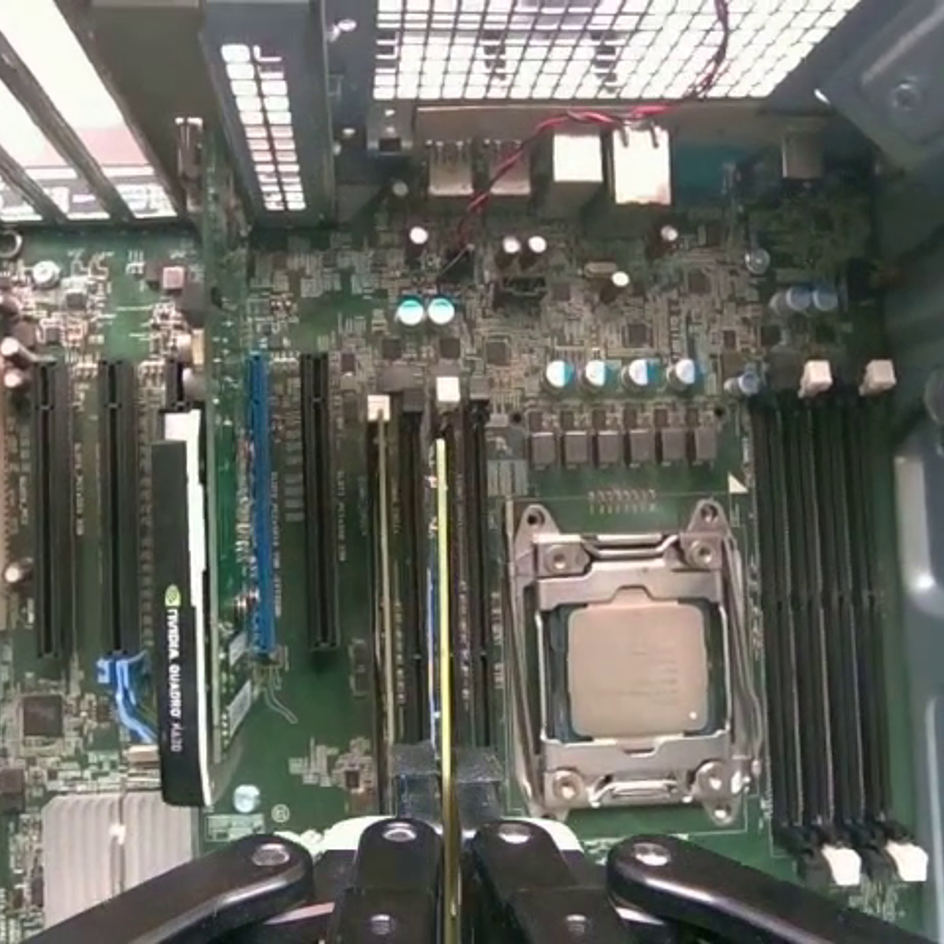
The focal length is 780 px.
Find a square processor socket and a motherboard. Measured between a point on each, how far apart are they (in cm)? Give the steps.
Square processor socket: pixel (638, 663), depth ≈ 23.9 cm
Motherboard: pixel (292, 531), depth ≈ 24.3 cm
Gap in the image plane ≈ 11.4 cm
Depth gap = 24.3 - 23.9 = 0.4 cm
Straight-line distance = √(gap in the image plane² + depth gap²) = √(11.4² + 0.4²) = 11.4 cm
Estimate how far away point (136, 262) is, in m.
0.246
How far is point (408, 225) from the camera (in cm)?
25.0
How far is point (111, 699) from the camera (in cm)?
23.8
